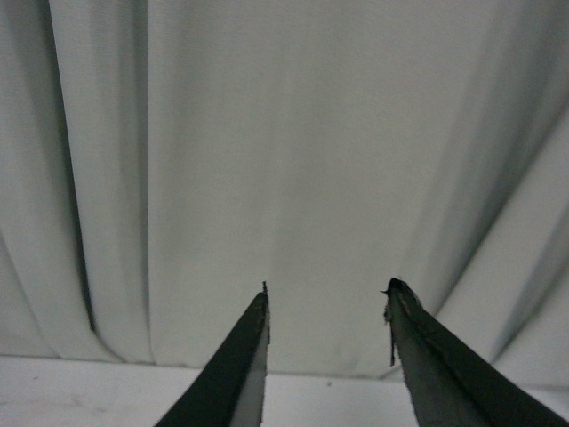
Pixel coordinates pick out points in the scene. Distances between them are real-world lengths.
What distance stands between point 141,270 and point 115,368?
0.206 m

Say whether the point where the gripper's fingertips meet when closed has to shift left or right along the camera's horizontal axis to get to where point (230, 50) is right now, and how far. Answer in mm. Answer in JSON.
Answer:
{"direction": "left", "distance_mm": 48}

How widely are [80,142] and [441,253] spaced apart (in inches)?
14.23

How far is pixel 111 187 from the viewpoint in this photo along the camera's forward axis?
1.020 feet

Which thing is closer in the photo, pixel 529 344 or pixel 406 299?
pixel 406 299

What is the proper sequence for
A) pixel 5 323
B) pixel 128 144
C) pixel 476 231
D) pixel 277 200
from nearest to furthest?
1. pixel 128 144
2. pixel 277 200
3. pixel 476 231
4. pixel 5 323

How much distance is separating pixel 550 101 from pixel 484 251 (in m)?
0.150

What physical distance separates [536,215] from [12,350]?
26.10 inches

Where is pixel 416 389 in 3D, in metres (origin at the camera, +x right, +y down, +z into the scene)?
(0.031, 0.041, 0.084)

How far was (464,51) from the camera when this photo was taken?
10.57 inches

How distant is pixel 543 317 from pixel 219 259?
390 mm

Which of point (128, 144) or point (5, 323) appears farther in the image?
point (5, 323)

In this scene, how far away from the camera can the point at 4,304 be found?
417 mm

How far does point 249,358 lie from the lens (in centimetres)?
7.4

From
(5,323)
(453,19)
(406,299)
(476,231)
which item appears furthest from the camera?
(5,323)

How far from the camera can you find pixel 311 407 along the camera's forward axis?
1.563 ft

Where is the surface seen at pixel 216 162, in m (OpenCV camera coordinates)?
(-0.060, -0.048, 0.308)

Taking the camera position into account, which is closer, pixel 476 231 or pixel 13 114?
pixel 13 114

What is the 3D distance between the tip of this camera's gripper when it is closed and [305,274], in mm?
288

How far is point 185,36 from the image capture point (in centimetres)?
25.3

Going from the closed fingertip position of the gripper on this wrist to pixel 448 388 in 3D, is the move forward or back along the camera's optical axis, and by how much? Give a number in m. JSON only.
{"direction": "back", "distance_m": 0.031}

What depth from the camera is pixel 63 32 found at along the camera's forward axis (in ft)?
0.807

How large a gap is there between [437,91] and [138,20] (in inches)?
9.20

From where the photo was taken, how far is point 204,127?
0.951 ft

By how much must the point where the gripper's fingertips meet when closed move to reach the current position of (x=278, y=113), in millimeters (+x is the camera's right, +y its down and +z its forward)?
(-13, -107, 188)

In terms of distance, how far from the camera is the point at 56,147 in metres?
0.296

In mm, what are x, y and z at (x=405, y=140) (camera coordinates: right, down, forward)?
(103, -66, 302)
